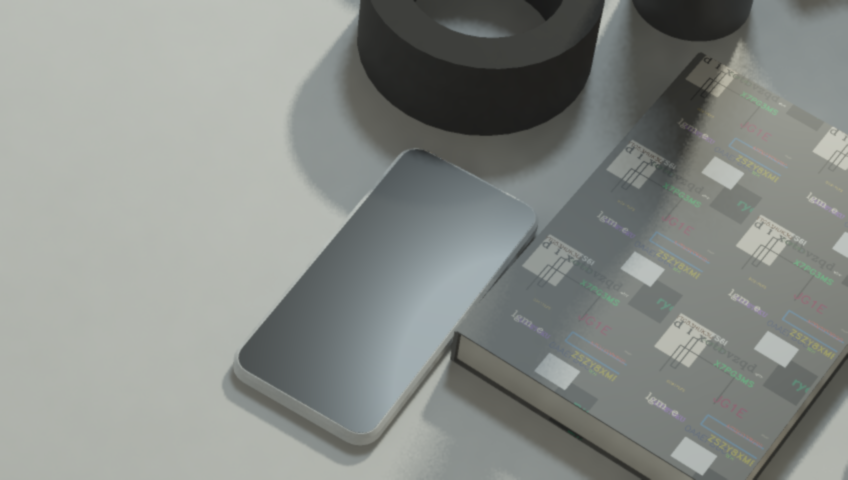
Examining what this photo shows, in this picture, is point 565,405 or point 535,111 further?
point 535,111

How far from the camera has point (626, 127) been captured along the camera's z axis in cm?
123.1

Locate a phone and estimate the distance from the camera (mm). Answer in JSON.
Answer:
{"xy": [385, 296], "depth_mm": 1151}

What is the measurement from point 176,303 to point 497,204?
0.499ft

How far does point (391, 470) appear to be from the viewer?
3.635ft

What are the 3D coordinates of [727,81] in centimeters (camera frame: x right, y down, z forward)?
(14.1, -7.4, 122.3)

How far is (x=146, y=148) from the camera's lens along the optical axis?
1.200 metres

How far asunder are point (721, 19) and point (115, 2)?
28.8cm

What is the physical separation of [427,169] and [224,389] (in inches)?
5.79

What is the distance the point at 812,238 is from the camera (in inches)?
46.12

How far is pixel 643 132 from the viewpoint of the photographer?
1.200 metres

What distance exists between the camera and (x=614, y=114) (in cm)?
123.5

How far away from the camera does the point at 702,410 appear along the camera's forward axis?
3.646 feet

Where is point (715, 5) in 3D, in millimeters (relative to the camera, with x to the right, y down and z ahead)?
(138, -111, 1247)

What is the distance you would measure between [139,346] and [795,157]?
31.0cm

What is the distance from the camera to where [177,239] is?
117.1 centimetres

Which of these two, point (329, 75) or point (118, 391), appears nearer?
point (118, 391)
